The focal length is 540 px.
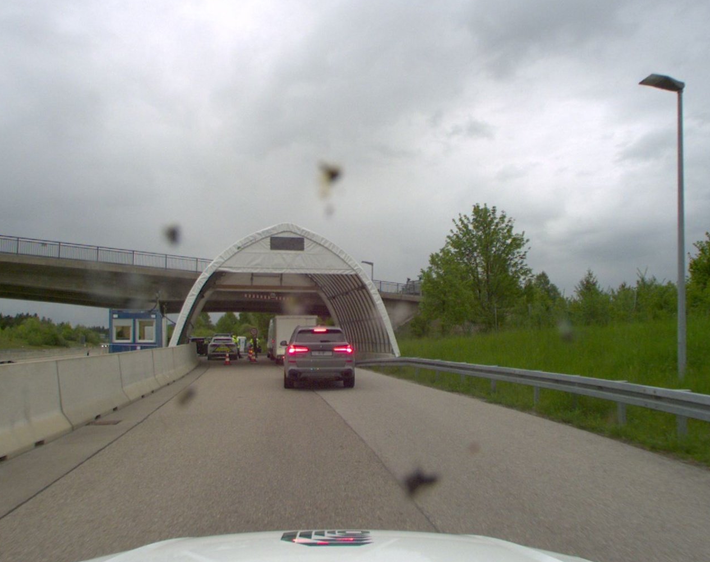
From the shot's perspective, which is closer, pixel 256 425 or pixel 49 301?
pixel 256 425

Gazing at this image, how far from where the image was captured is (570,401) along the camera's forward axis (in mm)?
9992

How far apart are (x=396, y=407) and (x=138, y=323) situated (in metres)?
20.3

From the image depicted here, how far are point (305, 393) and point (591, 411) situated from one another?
698 centimetres

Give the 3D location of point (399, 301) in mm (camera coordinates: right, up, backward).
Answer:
(4456, -2227, -57721)

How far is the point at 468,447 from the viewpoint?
6974 mm

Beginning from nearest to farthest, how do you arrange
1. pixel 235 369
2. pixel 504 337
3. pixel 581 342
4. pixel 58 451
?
pixel 58 451 < pixel 581 342 < pixel 504 337 < pixel 235 369

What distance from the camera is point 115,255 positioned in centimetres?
3786

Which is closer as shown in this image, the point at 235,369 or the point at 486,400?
the point at 486,400

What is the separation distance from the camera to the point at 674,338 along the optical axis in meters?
12.0

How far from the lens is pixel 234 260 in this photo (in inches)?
977

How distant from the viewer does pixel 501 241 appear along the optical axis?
1698 inches

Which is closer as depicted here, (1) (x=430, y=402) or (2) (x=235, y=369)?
(1) (x=430, y=402)

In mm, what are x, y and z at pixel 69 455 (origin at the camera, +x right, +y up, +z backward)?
(-3664, -2189, -6559)

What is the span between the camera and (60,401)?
27.4 ft

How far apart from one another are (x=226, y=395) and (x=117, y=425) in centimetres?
443

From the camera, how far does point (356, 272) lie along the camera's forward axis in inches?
1034

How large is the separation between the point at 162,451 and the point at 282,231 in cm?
1940

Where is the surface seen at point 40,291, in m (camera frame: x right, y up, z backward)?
(-24.42, -0.76, -40.46)

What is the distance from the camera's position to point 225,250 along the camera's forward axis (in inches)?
975

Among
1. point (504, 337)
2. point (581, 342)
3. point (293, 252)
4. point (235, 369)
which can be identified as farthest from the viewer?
point (293, 252)

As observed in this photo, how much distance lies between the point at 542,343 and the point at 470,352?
3.60 meters

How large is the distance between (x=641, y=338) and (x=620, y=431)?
4.83 meters
